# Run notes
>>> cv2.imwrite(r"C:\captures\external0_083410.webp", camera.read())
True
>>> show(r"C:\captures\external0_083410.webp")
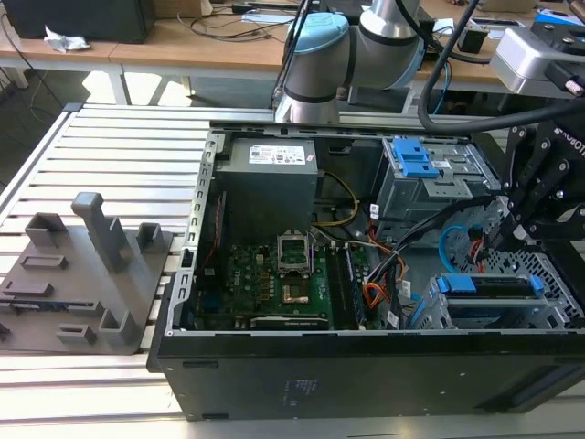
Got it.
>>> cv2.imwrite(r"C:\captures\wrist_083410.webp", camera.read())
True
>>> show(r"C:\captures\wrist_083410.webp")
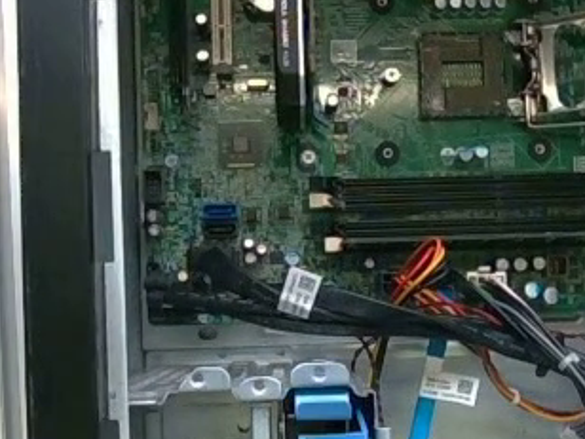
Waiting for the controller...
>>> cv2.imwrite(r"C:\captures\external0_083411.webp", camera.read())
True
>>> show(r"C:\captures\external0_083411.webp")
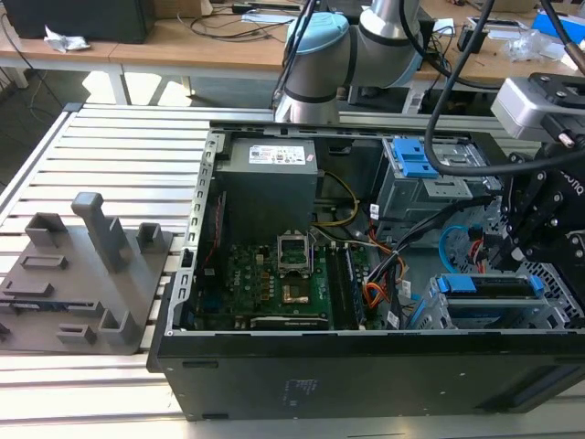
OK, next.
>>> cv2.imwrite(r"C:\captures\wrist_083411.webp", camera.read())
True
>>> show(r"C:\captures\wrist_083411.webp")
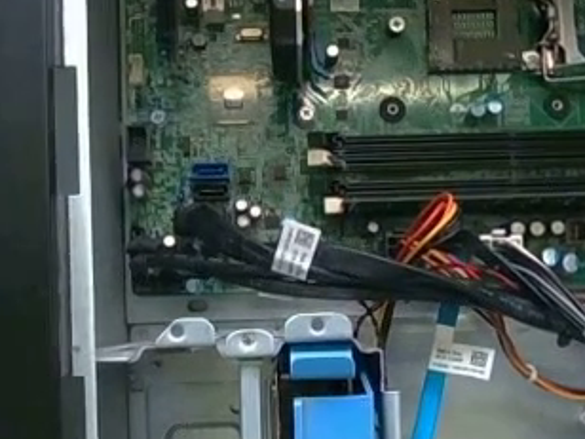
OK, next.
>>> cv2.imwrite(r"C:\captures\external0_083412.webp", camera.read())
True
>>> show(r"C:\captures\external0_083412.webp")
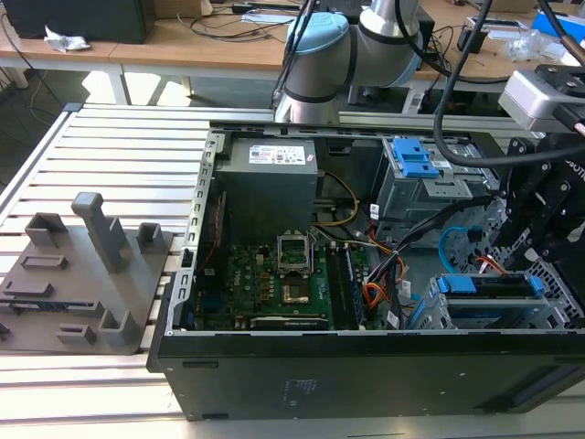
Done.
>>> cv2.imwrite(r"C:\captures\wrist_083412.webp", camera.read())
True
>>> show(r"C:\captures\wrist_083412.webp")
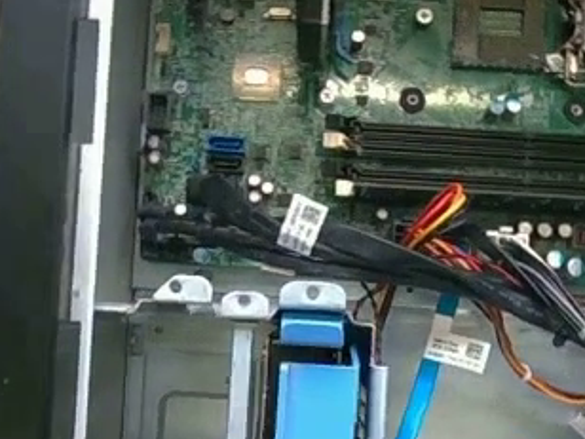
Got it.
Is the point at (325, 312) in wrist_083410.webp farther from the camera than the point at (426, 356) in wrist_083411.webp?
No.
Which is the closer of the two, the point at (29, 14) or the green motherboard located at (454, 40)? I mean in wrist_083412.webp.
The point at (29, 14).
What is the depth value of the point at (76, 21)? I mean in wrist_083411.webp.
19.3 centimetres.
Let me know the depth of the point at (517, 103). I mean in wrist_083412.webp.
34.3 centimetres.
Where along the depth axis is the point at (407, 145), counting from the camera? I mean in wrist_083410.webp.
37.6 centimetres.
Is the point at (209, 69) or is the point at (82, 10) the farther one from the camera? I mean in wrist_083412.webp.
The point at (209, 69).
